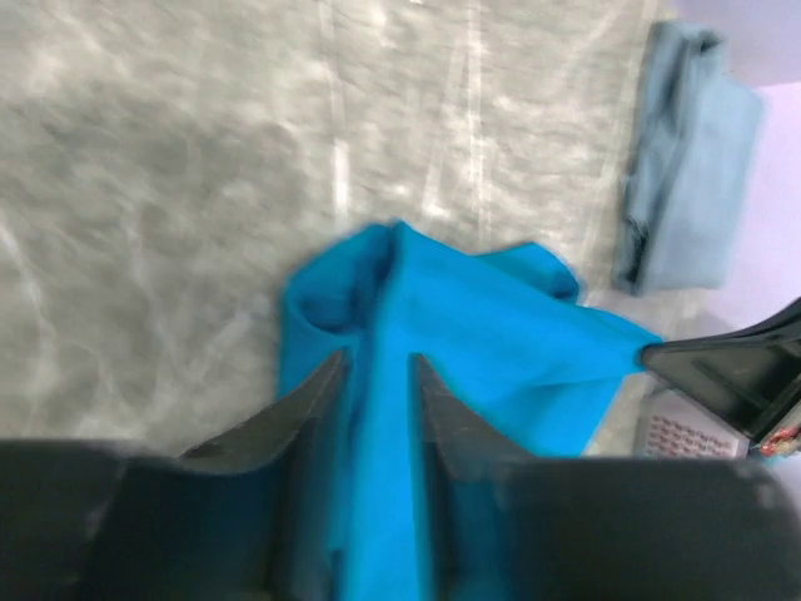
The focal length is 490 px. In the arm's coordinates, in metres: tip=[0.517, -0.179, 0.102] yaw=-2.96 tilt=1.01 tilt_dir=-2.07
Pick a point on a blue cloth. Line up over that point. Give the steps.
Blue cloth: at (698, 118)
Where the gripper would land: (250, 321)
Gap right in the picture ≈ 0.392 m
Gap up in the picture ≈ 0.131 m
Picture right, in the arm's axes = (cos(yaw), sin(yaw)) = (cos(-2.96), sin(-2.96)) = (-0.984, -0.181)
Picture up, in the arm's axes = (-sin(yaw), cos(yaw)) = (0.181, -0.984)
Move = gap right × picture right + gap up × picture up = 0.392 × (-0.984, -0.181) + 0.131 × (0.181, -0.984) = (-0.362, -0.200) m
Goal = tip + move = (0.517, -0.179) + (-0.362, -0.200) = (0.155, -0.379) m
Distance to move = √((-0.362)² + (-0.200)²) = 0.414 m
Already lined up (within 0.02 m)? 0.414 ≥ 0.02, so no
